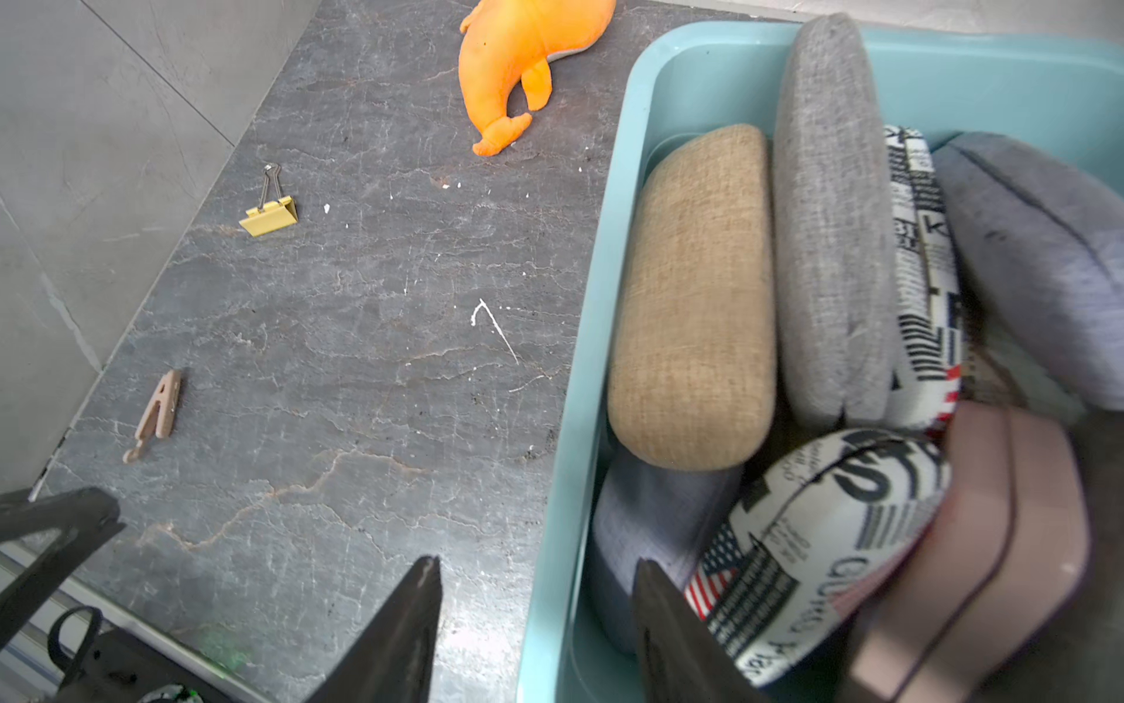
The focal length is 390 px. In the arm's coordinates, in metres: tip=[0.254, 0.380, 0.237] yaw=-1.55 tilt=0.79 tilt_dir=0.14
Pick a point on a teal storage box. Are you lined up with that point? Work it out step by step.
Teal storage box: pixel (575, 389)
Going straight down, the gripper lands at: (558, 550)
Offset right in the image ≈ 0.007 m
Offset up in the image ≈ 0.053 m
Image right, in the arm's axes = (cos(yaw), sin(yaw)) = (cos(-1.55), sin(-1.55)) = (0.021, -1.000)
Image up, in the arm's axes = (-sin(yaw), cos(yaw)) = (1.000, 0.021)
Move = offset right × image right + offset up × image up = 0.007 × (0.021, -1.000) + 0.053 × (1.000, 0.021) = (0.053, -0.006) m
Goal = tip + move = (0.254, 0.380) + (0.053, -0.006) = (0.307, 0.374) m
Distance to move = √(0.053² + (-0.006)²) = 0.053 m
Lined up (within 0.02 m)? 0.053 ≥ 0.02, so no
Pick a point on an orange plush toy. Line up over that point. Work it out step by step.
Orange plush toy: pixel (517, 56)
Going straight down, the gripper lands at: (558, 550)
Offset right in the image ≈ -0.048 m
Offset up in the image ≈ 0.392 m
Image right, in the arm's axes = (cos(yaw), sin(yaw)) = (cos(-1.55), sin(-1.55)) = (0.021, -1.000)
Image up, in the arm's axes = (-sin(yaw), cos(yaw)) = (1.000, 0.021)
Move = offset right × image right + offset up × image up = -0.048 × (0.021, -1.000) + 0.392 × (1.000, 0.021) = (0.391, 0.056) m
Goal = tip + move = (0.254, 0.380) + (0.391, 0.056) = (0.645, 0.436) m
Distance to move = √(0.391² + 0.056²) = 0.395 m
Already lined up (within 0.02 m)? 0.395 ≥ 0.02, so no
